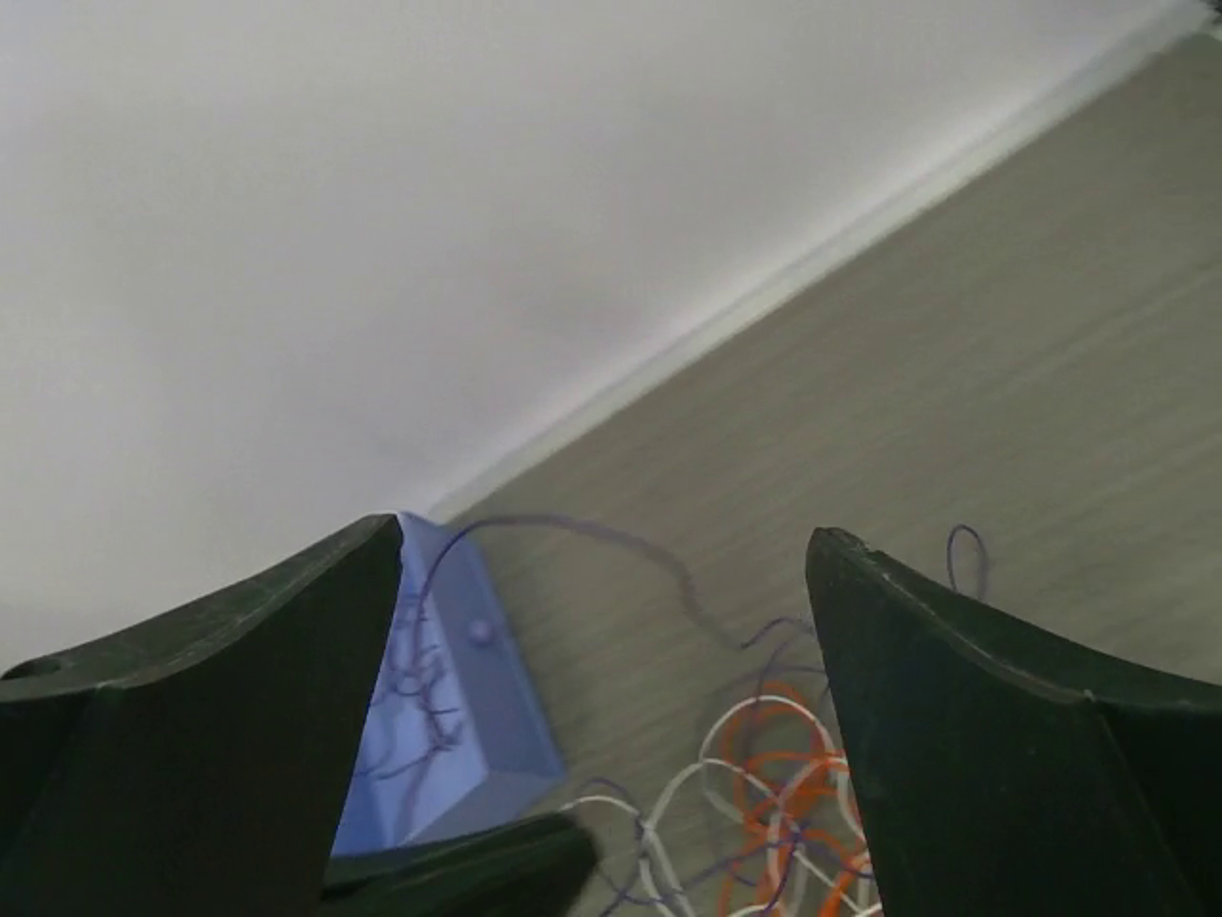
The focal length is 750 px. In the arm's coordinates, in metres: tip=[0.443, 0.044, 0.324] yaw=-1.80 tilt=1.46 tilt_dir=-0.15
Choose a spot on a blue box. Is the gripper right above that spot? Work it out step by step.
Blue box: at (503, 763)
Going straight down, the gripper lands at: (984, 763)
Offset right in the picture ~ -0.259 m
Offset up in the picture ~ 0.018 m
Picture right, in the arm's axes = (cos(yaw), sin(yaw)) = (cos(-1.80), sin(-1.80)) = (-0.227, -0.974)
Picture up, in the arm's axes = (-sin(yaw), cos(yaw)) = (0.974, -0.227)
Move = offset right * picture right + offset up * picture up = -0.259 * (-0.227, -0.974) + 0.018 * (0.974, -0.227) = (0.076, 0.248) m
New position = tip + move = (0.443, 0.044) + (0.076, 0.248) = (0.519, 0.292) m
Length of the move = sqrt(0.076**2 + 0.248**2) = 0.259 m
Lined up (within 0.02 m)? 0.259 >= 0.02, so no
